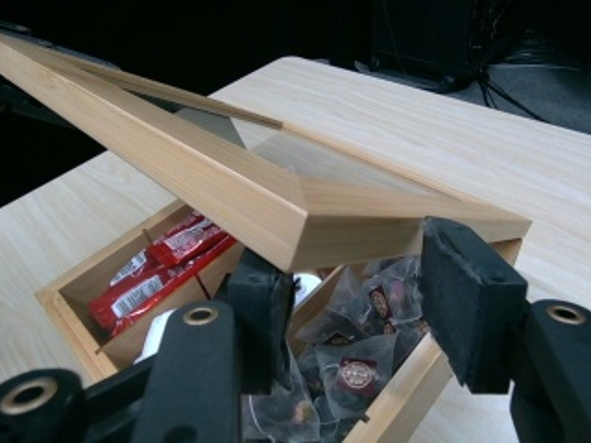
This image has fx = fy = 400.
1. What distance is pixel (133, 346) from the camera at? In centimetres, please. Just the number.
25.0
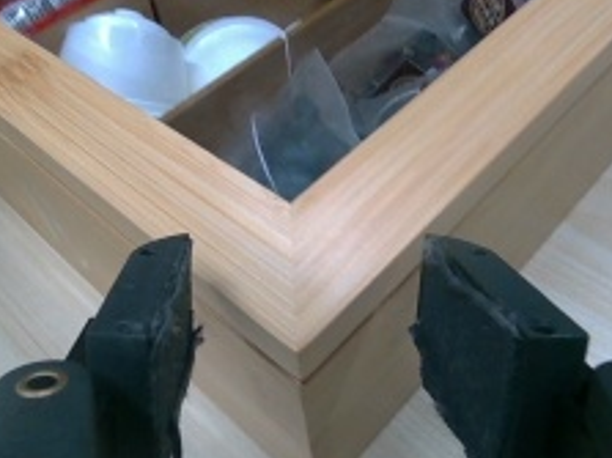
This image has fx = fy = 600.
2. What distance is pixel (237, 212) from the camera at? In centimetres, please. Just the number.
11.8
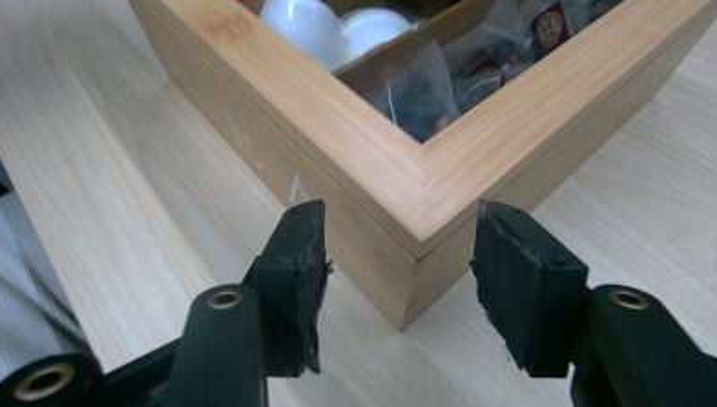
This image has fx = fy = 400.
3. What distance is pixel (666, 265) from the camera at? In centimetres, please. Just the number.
18.8
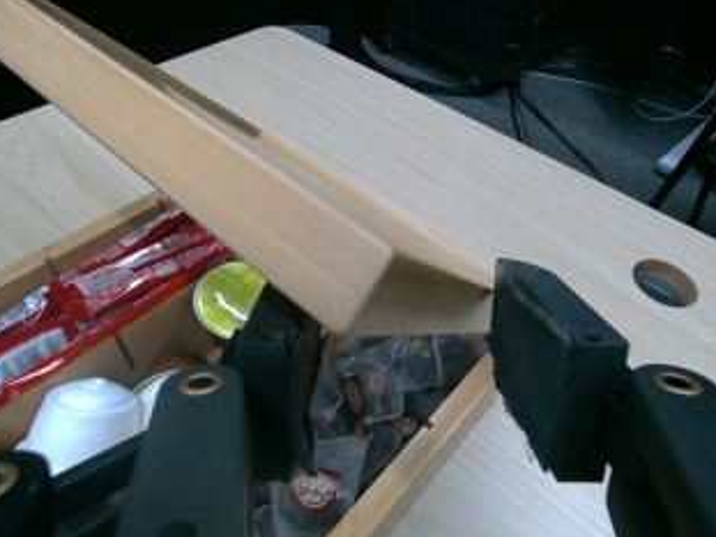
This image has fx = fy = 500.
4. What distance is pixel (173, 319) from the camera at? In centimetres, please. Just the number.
26.7
